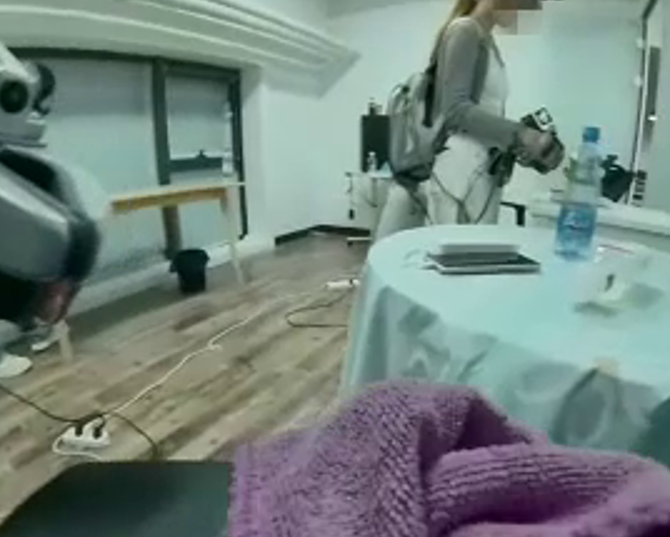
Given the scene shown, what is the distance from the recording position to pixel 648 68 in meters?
2.462

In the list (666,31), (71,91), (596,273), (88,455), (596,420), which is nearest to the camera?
(596,420)

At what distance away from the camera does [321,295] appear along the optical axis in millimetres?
2656

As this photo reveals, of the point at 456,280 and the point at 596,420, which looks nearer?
the point at 596,420

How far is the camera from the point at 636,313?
36.4 cm

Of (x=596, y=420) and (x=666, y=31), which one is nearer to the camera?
(x=596, y=420)

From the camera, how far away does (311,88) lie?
4295mm

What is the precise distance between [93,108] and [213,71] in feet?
4.183

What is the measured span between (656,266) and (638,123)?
311.2 centimetres

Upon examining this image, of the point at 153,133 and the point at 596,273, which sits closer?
the point at 596,273

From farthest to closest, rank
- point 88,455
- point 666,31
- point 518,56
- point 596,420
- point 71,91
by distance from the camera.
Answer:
point 518,56, point 71,91, point 666,31, point 88,455, point 596,420

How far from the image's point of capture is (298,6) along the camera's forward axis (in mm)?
3650

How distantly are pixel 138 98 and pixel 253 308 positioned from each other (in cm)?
213.3

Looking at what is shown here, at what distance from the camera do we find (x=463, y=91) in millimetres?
1071

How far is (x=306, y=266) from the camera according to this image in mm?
3390

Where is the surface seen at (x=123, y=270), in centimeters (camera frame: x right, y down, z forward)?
(-170.9, -1.7, 291.8)

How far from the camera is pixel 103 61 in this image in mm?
2681

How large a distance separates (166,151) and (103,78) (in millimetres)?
803

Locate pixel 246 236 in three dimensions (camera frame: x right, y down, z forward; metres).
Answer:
(-0.965, -0.362, 4.138)

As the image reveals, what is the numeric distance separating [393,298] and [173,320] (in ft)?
6.918

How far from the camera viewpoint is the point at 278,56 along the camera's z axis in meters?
3.690

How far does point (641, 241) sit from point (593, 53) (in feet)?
9.841

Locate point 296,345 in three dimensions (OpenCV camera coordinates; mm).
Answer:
(-206, 397, 1925)
